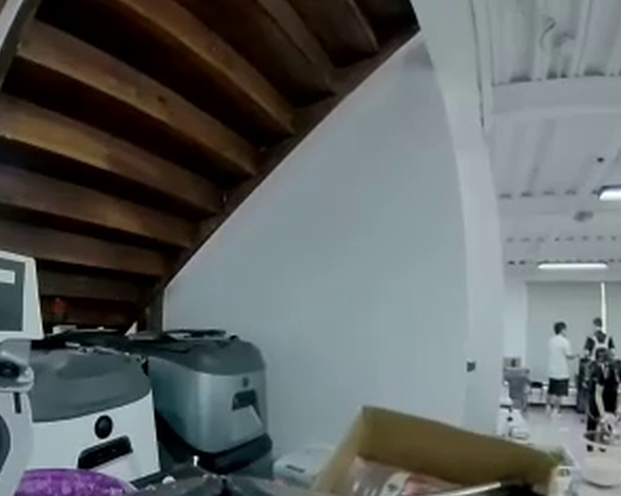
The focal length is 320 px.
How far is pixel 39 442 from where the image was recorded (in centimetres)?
37.1

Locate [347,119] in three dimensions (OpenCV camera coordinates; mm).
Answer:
(189, -619, 1574)

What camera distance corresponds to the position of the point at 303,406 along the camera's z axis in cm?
138.2

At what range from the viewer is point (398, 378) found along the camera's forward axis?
50.18 inches

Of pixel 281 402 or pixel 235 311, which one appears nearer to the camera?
pixel 281 402

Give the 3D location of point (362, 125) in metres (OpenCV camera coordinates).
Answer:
(0.252, -0.575, 1.544)

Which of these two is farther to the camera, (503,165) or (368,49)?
(503,165)

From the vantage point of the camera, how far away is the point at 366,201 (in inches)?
58.09

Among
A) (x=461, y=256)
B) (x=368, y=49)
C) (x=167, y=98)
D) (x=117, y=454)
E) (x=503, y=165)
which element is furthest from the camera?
(x=503, y=165)

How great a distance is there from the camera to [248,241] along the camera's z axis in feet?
5.49

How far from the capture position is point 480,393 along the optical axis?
1414mm

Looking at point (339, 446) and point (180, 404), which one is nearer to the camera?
point (339, 446)

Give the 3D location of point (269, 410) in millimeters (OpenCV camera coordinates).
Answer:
(-179, 801, 1436)

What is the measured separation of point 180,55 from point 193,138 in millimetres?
344

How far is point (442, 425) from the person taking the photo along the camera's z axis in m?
0.77

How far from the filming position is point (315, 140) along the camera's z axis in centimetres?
161.6

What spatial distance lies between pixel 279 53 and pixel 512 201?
3273 millimetres

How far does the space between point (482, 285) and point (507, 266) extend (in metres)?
4.93

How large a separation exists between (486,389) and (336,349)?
859 millimetres

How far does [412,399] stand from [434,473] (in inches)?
18.99

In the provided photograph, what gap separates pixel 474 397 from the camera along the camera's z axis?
1.31 m

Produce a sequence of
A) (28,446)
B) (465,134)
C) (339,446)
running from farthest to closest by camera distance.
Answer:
(465,134) → (339,446) → (28,446)

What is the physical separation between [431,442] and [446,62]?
1.60m
